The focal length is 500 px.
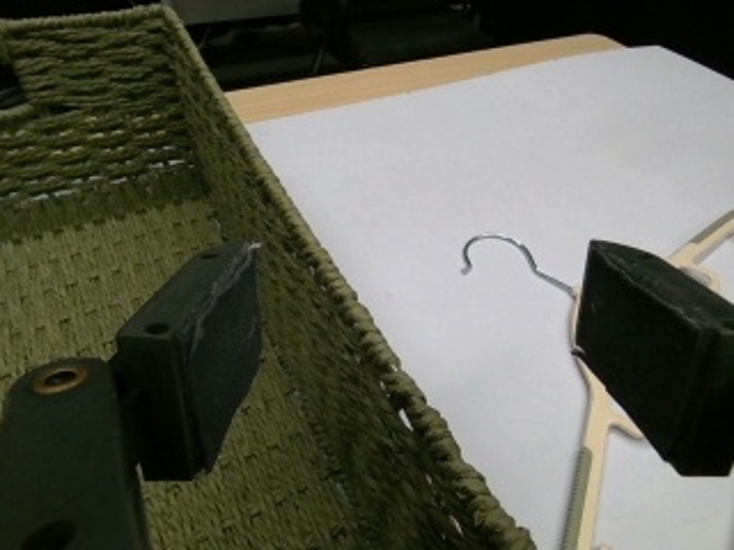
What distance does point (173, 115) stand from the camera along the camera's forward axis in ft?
1.147

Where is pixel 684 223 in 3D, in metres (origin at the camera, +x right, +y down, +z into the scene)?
(0.255, -0.041, 0.385)

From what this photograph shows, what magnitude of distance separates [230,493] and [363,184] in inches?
9.71

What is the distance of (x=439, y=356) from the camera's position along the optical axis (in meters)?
0.282

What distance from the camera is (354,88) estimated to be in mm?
537

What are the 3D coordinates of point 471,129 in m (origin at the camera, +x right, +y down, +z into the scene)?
(0.098, -0.136, 0.461)

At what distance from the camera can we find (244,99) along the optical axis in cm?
50.6

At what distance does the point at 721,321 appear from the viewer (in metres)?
0.071

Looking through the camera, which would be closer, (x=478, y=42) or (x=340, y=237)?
(x=340, y=237)

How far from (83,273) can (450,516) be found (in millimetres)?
272

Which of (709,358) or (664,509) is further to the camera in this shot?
(664,509)

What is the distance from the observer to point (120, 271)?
308 mm

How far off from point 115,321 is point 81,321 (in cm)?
1.8

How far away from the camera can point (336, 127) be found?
1.463ft

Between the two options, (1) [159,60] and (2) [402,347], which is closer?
(2) [402,347]

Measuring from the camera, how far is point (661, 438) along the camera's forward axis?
79 millimetres
